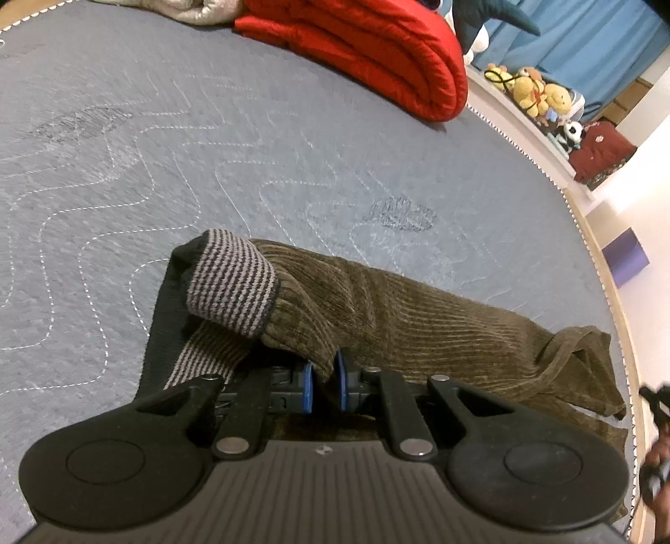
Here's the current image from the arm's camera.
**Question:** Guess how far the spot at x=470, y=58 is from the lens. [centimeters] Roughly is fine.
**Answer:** 89 cm

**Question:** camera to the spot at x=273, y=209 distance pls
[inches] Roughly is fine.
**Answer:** 12 in

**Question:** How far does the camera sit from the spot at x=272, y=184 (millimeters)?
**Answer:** 317 mm

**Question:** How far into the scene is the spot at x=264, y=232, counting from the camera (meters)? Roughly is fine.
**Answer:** 0.28 m

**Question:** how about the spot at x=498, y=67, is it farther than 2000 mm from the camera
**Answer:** no

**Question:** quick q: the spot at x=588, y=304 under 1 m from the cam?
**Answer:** yes

